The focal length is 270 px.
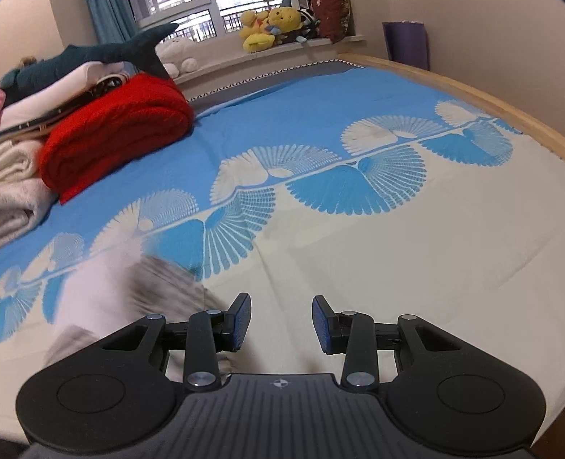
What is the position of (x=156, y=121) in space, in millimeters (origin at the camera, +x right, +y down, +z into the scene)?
(-393, -341, 736)

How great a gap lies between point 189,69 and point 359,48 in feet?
3.026

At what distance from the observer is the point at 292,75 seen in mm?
1095

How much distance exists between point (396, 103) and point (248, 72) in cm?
81.4

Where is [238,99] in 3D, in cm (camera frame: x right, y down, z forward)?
(-16.7, -50.0, 94.0)

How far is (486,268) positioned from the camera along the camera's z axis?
27.9 centimetres

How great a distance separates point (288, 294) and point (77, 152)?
823 millimetres

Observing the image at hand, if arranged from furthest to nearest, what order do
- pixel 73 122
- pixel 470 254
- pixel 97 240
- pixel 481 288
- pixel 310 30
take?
pixel 310 30
pixel 73 122
pixel 97 240
pixel 470 254
pixel 481 288

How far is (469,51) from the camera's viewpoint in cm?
77.8

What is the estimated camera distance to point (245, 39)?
1.179 meters

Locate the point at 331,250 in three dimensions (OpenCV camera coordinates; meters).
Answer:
(0.066, 0.028, 0.356)

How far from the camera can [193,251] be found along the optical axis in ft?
1.355

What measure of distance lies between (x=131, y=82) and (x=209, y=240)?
74.2cm

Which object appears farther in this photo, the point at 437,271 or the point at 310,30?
the point at 310,30

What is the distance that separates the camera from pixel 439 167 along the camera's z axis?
1.451 ft

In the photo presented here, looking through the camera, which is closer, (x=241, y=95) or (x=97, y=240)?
(x=97, y=240)

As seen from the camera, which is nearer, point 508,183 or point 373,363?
point 373,363

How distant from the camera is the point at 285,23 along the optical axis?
44.03 inches

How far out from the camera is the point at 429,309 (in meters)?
0.265

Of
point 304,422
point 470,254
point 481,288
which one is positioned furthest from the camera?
point 470,254

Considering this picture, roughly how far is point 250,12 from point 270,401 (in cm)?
168.5

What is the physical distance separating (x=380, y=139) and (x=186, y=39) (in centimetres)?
120.0

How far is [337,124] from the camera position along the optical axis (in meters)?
0.642
